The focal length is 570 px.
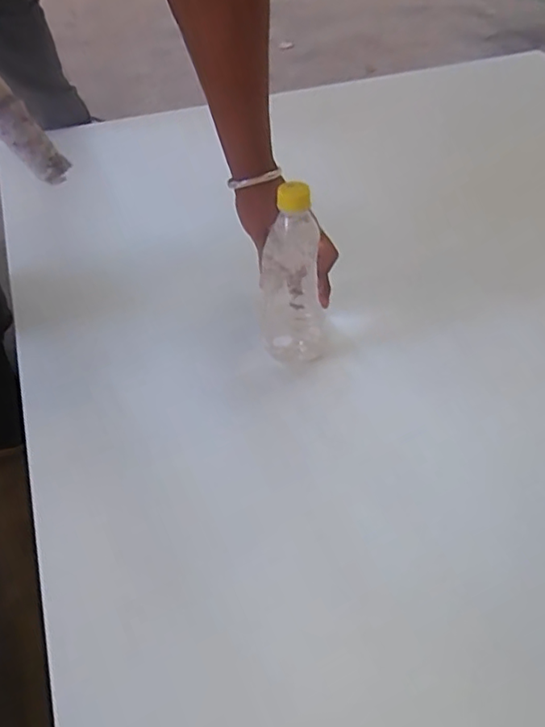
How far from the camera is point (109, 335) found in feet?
2.25

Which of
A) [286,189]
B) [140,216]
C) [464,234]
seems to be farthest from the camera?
[464,234]

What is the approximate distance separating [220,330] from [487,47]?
55.79 inches

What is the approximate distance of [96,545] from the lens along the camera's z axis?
509mm

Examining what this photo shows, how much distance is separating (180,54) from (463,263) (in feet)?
3.85

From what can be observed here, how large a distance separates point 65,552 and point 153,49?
5.304ft

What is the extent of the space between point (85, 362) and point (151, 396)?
0.297 ft

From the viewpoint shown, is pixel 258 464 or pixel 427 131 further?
pixel 427 131

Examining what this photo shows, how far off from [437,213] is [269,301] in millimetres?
582

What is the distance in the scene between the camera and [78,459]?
22.10 inches

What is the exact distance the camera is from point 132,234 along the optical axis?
840mm

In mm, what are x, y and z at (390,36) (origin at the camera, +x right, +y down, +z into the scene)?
(403, -1115, 1955)

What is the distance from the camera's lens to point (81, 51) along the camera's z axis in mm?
1607

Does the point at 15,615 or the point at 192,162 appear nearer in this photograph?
the point at 15,615

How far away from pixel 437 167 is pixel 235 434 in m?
0.73

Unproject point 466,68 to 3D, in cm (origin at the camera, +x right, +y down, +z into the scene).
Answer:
(37.4, -56.8, 110.4)

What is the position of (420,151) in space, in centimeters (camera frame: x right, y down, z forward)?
(27.8, -39.8, 107.7)

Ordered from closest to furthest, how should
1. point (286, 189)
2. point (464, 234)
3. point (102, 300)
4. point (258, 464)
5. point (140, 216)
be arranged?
point (286, 189) < point (258, 464) < point (102, 300) < point (140, 216) < point (464, 234)

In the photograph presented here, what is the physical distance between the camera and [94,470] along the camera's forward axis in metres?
0.56

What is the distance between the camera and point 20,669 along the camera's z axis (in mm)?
553

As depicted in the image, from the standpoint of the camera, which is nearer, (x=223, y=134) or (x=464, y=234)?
(x=223, y=134)

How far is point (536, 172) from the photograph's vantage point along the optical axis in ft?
3.41

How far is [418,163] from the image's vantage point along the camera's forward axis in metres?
1.07
